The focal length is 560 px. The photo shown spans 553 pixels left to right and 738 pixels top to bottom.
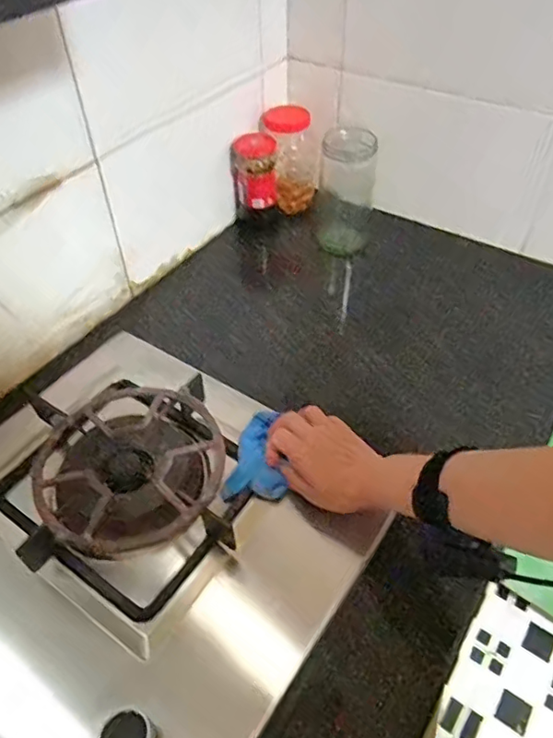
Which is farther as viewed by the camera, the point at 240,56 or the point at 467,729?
the point at 467,729

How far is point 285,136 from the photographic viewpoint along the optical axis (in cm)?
86.3

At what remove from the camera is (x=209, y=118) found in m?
0.885

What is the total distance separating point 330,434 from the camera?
557 mm

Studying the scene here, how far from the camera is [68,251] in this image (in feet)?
2.229

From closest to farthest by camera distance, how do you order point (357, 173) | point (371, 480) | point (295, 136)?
point (371, 480) → point (357, 173) → point (295, 136)

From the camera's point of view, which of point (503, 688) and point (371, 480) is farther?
point (503, 688)

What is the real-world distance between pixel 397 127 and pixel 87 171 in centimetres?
53.8

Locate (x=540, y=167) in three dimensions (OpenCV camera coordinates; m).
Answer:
(0.384, -0.293, 0.811)

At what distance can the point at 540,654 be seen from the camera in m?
1.139

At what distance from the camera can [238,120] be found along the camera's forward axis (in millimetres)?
900

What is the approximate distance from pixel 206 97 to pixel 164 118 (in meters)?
0.074

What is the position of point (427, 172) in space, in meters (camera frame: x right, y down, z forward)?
(0.262, -0.342, 0.968)

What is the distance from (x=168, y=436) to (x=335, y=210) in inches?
21.09

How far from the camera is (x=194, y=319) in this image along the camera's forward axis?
91.3 centimetres

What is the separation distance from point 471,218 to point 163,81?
1.823 feet

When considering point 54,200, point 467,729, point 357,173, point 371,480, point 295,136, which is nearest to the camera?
point 371,480

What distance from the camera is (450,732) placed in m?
1.052

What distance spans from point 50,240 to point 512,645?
1.150 m

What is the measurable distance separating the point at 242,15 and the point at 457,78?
1.033 feet

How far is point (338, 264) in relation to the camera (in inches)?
34.90

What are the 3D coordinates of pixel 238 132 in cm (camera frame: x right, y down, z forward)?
(-6.2, -38.5, 90.9)

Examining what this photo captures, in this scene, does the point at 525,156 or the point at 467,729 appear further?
the point at 467,729
